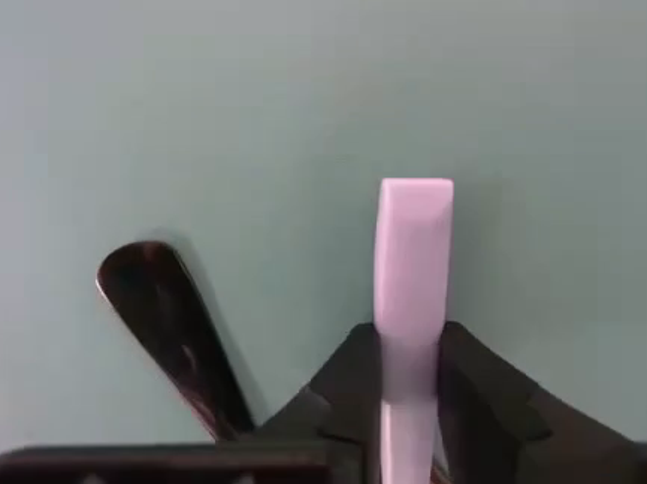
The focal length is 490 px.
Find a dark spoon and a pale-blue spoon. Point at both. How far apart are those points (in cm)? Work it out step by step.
Dark spoon: pixel (172, 330), depth ≈ 10.8 cm
Pale-blue spoon: pixel (414, 242), depth ≈ 9.9 cm
Gap across the image ≈ 5.6 cm
Depth gap = 10.8 - 9.9 = 0.9 cm
Straight-line distance = sqrt(gap across the image^2 + depth gap^2) = sqrt(5.6^2 + 0.9^2) = 5.7 cm
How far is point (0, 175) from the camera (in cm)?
9.6
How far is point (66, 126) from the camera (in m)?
0.10
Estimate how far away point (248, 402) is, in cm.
11.5
